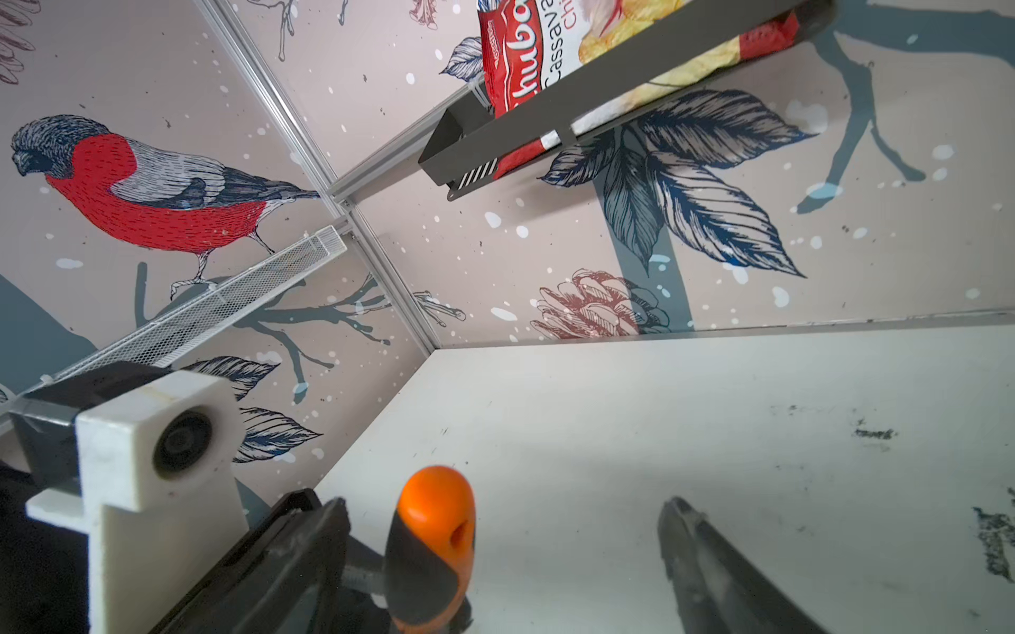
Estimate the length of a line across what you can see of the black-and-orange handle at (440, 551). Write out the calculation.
Real size ~ 2.3 cm
Edge pixels: (386, 546), (473, 555)
Apparent size = sqrt((473 - 386)**2 + (555 - 546)**2) = 87 px
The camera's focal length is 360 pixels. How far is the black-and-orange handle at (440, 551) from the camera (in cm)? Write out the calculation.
Distance from the camera = focal length * real size / apparent size = 360 * 2.3 / 87 = 9.5 cm
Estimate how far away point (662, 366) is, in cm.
50.9
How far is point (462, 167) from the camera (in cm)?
42.4
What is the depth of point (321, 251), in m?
0.713
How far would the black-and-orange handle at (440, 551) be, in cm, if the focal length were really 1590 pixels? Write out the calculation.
Distance from the camera = focal length * real size / apparent size = 1590 * 2.3 / 87 = 42.0 cm
